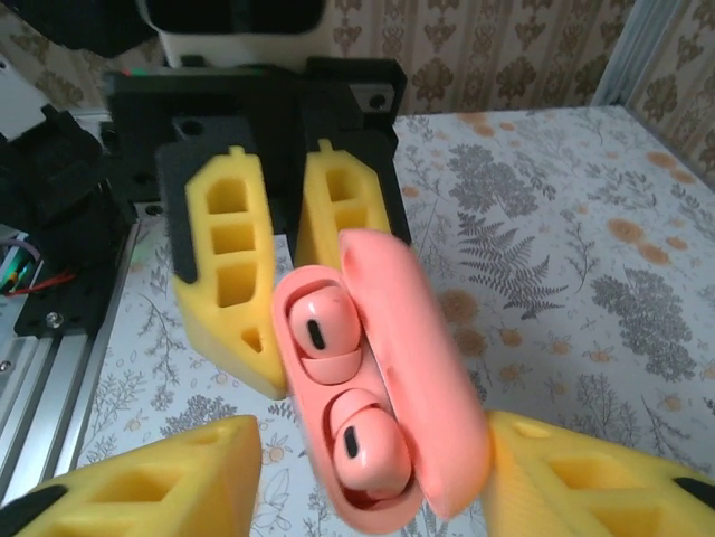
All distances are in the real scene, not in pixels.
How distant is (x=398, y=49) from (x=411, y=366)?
0.67 metres

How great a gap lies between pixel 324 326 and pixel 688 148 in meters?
0.75

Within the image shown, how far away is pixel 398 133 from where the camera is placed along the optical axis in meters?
0.62

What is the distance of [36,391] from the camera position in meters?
0.35

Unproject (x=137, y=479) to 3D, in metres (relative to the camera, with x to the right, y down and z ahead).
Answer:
(-0.037, 0.035, 0.071)

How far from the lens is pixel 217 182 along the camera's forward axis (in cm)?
11.3

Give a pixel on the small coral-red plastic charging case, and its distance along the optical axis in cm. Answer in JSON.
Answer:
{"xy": [420, 369], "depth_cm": 8.4}

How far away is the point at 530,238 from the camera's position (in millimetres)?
486

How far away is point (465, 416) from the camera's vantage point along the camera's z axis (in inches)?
3.18

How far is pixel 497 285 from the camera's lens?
1.443ft

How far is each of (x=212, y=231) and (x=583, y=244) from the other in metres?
0.47

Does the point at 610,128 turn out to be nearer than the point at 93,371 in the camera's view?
No

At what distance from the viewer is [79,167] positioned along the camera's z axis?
36.5 centimetres

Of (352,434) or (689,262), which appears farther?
(689,262)

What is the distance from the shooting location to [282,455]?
0.33 meters

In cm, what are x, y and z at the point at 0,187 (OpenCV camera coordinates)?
(-27.4, -6.1, 32.8)

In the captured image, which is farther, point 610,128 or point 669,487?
point 610,128

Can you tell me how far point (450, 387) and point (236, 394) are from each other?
309 millimetres
